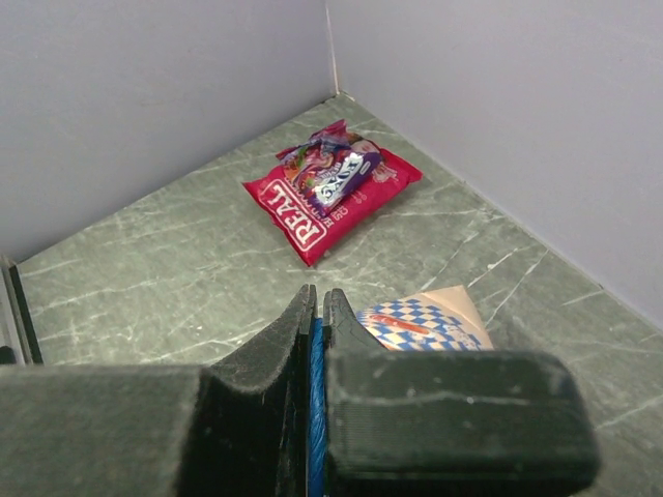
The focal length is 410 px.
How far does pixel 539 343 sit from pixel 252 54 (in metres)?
0.674

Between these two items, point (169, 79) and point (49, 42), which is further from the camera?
point (169, 79)

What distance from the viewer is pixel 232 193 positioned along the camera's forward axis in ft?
2.441

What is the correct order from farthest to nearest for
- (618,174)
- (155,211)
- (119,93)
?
(155,211) > (119,93) > (618,174)

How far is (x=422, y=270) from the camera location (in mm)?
619

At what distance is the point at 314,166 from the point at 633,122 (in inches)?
16.68

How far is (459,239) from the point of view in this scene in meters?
0.644

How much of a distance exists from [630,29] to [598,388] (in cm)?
40.4

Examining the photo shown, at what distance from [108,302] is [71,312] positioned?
0.058m

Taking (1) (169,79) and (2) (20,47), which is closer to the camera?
(2) (20,47)

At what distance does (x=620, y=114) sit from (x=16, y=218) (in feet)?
2.896

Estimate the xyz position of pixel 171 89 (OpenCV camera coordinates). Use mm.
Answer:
(-288, -268, 693)

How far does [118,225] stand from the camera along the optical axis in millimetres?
724

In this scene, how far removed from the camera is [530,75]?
500 millimetres

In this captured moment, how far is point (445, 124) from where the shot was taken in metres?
0.681

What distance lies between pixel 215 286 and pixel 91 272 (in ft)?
0.731

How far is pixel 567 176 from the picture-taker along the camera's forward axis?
21.20 inches

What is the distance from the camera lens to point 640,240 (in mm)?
498

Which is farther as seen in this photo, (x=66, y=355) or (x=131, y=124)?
(x=131, y=124)

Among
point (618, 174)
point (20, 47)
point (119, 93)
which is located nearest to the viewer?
point (618, 174)

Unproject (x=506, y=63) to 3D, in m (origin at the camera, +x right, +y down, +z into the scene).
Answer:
(0.215, -0.234, 0.520)

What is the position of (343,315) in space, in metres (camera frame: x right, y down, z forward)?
(0.001, 0.020, 0.115)

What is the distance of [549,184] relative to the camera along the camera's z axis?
0.570m
